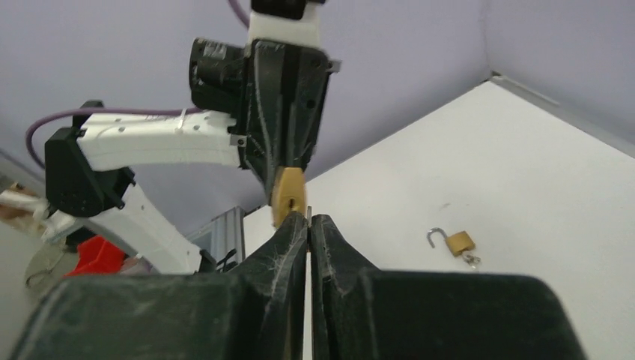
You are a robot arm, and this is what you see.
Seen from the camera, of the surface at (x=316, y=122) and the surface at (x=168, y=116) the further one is the surface at (x=168, y=116).
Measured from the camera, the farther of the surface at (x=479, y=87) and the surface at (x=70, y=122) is the surface at (x=479, y=87).
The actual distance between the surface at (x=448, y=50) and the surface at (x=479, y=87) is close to 115 millimeters.
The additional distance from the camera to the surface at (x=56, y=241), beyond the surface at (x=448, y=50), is 579 millimeters.
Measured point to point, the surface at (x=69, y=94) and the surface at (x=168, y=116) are 404 millimeters apart.
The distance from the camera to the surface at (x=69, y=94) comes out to 630 millimeters.
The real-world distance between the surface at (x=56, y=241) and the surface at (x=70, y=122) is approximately 992 millimeters.
